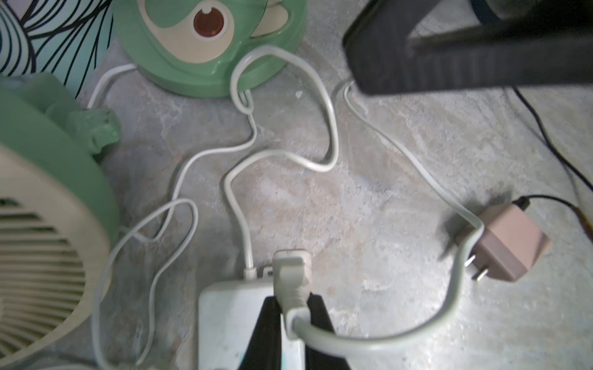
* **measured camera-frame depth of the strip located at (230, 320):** 6 in
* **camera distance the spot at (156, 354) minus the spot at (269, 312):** 4 in
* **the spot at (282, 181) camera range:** 8 in
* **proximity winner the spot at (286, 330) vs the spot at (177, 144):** the spot at (286, 330)
